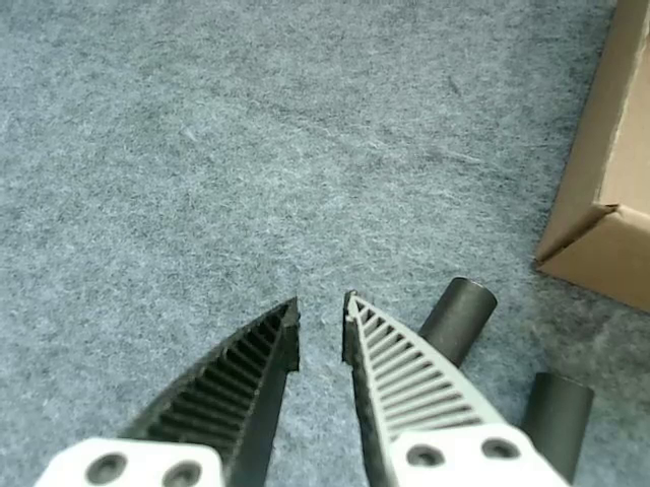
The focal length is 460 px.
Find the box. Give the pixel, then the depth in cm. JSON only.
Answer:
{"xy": [609, 203], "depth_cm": 12.6}

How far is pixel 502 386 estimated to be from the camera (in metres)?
0.160

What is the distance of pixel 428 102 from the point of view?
205mm

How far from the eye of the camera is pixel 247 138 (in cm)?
20.6

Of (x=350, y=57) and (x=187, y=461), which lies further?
(x=350, y=57)

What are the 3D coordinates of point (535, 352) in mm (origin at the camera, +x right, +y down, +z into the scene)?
(75, 39, 164)

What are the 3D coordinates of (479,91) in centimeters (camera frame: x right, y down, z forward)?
(7.0, -6.8, 20.6)

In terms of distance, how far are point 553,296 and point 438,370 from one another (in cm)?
9.5

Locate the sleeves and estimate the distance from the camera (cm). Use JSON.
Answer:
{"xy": [459, 318], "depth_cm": 15.5}

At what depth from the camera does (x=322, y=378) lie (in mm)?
165

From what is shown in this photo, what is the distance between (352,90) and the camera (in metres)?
0.211

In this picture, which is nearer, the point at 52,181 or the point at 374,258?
the point at 374,258

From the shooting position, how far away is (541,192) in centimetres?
18.6

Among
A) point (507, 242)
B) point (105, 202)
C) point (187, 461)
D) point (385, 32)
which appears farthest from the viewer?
point (385, 32)

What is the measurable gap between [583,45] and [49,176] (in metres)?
0.251

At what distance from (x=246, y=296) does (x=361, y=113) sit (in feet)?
0.316

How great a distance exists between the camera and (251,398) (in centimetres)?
9.5

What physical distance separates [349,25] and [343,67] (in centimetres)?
2.6

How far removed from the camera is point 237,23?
0.760 ft
